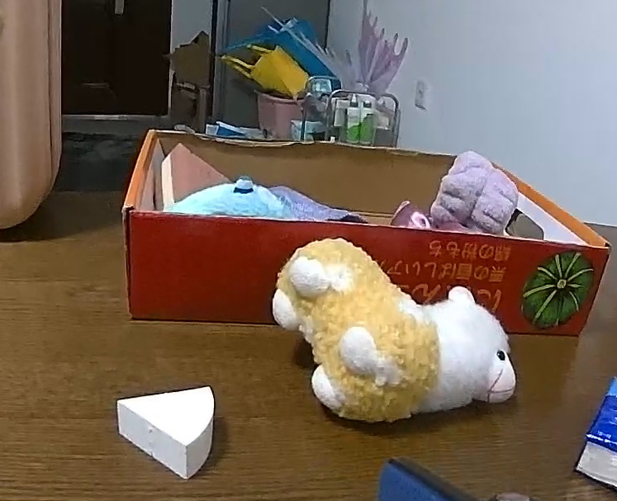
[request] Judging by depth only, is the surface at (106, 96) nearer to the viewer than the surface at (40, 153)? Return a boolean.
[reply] False
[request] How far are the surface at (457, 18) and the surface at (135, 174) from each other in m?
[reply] 1.512 meters
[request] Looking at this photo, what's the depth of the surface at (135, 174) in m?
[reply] 0.399 meters
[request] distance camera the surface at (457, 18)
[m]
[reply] 1.663 meters
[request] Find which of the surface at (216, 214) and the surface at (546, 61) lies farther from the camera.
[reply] The surface at (546, 61)
